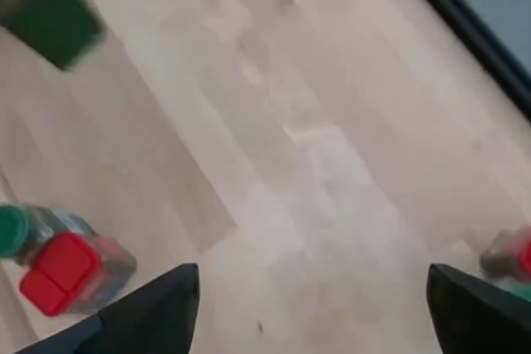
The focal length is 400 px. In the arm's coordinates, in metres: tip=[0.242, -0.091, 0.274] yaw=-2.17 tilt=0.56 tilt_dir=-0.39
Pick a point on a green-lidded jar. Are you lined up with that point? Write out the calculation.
Green-lidded jar: at (17, 228)
Going straight down, the gripper lands at: (323, 285)
Offset right in the image ≈ -0.236 m
Offset up in the image ≈ 0.041 m
Image right, in the arm's axes = (cos(yaw), sin(yaw)) = (cos(-2.17), sin(-2.17)) = (-0.564, -0.826)
Image up, in the arm's axes = (-sin(yaw), cos(yaw)) = (0.826, -0.564)
Move = offset right × image right + offset up × image up = -0.236 × (-0.564, -0.826) + 0.041 × (0.826, -0.564) = (0.167, 0.172) m
Target = tip + move = (0.242, -0.091) + (0.167, 0.172) = (0.409, 0.081) m
Length of the move = √(0.167² + 0.172²) = 0.240 m
Lined up (within 0.02 m)? 0.240 ≥ 0.02, so no
